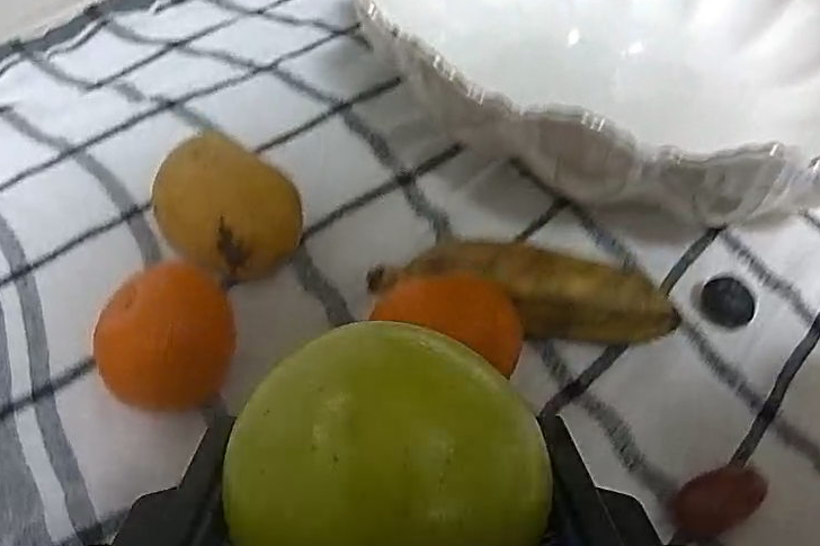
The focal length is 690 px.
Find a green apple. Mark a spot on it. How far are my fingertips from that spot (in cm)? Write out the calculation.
Where the fingertips would meet: at (384, 435), depth ≈ 13.1 cm
Green apple: at (383, 464), depth ≈ 8.1 cm
Ahead = object depth − fingertip depth = 8.1 − 13.1 = -5.0 cm
Right of the fingertips ≈ 0.0 cm
Down from the fingertips ≈ -1.0 cm
Total distance = √(ahead² + right² + down²) = √((-5.0)² + 0.0² + (-1.0)²) = 5.1 cm
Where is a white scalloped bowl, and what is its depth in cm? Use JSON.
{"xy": [659, 57], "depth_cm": 35.8}
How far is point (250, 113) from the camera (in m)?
0.33
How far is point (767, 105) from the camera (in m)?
0.32
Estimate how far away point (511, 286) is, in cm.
22.1
